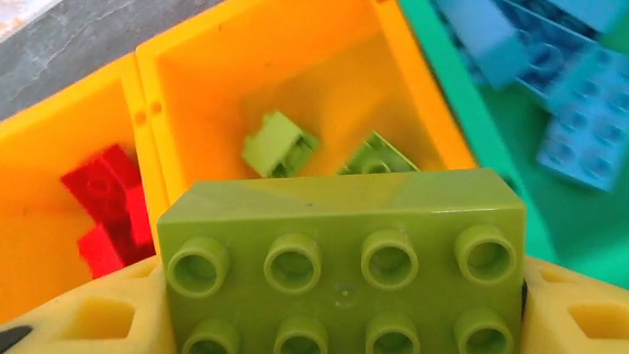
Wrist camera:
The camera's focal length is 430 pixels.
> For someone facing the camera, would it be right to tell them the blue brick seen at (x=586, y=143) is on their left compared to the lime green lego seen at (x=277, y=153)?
yes
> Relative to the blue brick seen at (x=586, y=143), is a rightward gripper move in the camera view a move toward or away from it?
toward
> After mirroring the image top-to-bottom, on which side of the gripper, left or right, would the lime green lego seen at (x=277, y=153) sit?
left
